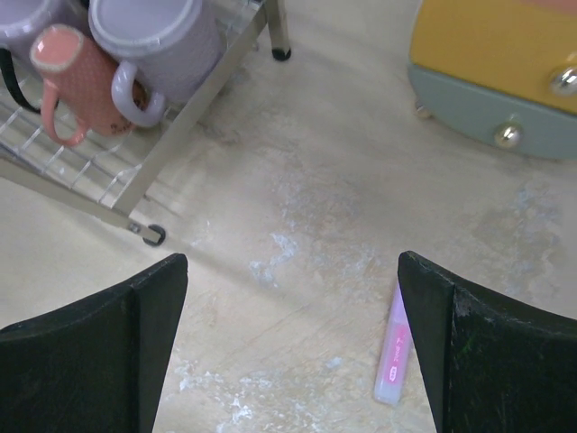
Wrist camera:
Q1. Determine whether the mug at x=77, y=71 or the cup at x=24, y=18 is closer to the gripper's fingertip.
A1. The mug

